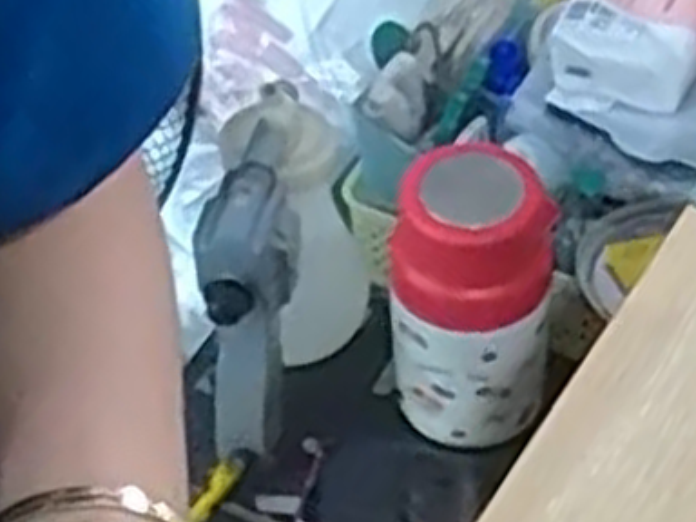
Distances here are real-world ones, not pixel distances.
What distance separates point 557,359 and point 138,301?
0.662 m

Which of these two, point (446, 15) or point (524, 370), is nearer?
point (524, 370)

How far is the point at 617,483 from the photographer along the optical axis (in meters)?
0.459

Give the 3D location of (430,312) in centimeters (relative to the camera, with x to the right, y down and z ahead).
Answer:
(4.9, 3.1, 82.4)

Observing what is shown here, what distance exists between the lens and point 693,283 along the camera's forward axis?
1.715 feet

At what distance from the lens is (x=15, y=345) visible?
320mm

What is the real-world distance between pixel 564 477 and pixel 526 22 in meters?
0.623

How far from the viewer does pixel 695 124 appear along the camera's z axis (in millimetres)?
899

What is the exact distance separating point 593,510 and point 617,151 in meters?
0.508

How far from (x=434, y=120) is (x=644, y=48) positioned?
0.151 meters

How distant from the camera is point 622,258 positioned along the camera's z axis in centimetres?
87.9

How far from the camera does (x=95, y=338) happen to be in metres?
0.332

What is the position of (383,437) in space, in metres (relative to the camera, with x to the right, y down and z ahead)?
(0.024, 0.117, 0.920)

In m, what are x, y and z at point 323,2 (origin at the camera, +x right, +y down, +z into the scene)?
(-0.023, -0.255, 1.390)

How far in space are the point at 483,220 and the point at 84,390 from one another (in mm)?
481

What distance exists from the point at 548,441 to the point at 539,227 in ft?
1.162

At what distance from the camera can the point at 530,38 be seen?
1026 millimetres

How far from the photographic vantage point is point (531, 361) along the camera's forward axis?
878 mm

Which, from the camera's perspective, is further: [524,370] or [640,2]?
[640,2]

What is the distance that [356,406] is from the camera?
0.960 m
